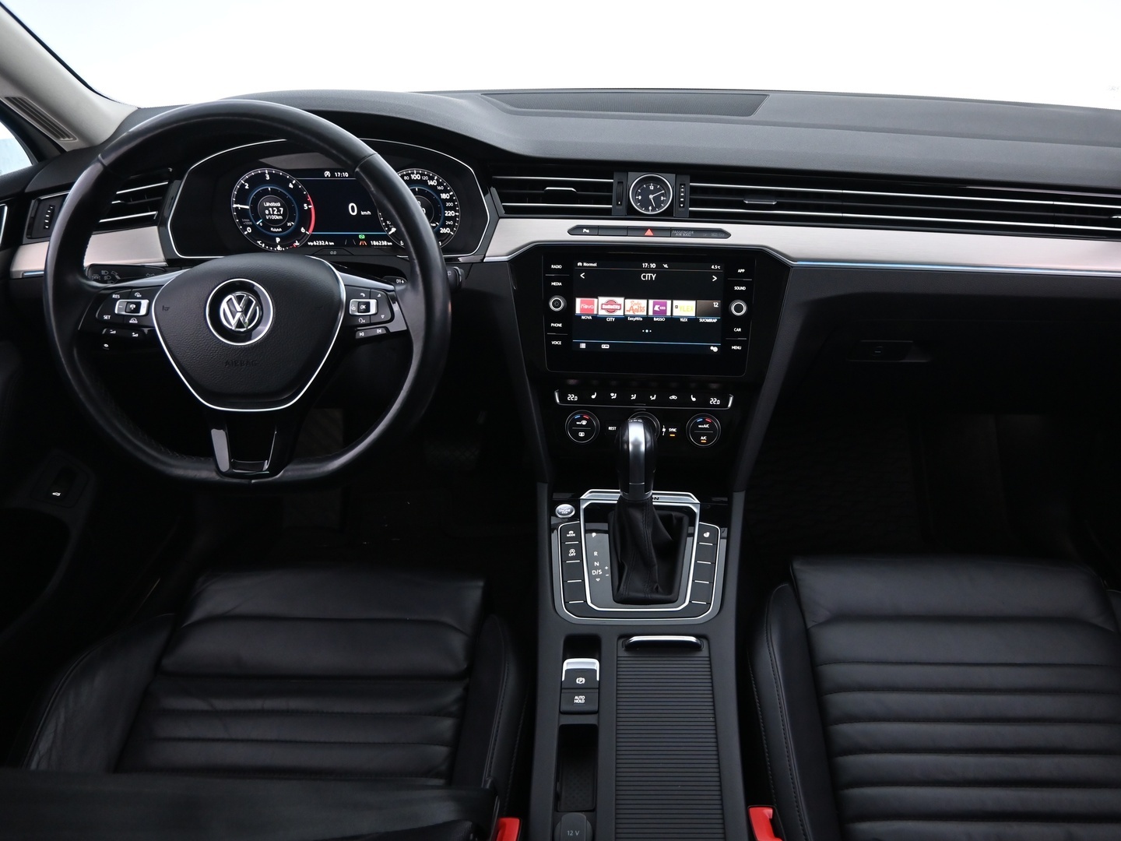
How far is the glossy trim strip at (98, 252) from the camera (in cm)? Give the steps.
Opposite edges: (12, 259), (161, 245)
Real size ≈ 16.4 cm
Size in pixels = √((161 − 12)² + (259 − 245)²) = 150 px
Focal length ≈ 840 px
Depth = focal length × real size / size in pixels = 840 × 16.4 / 150 = 91.8 cm
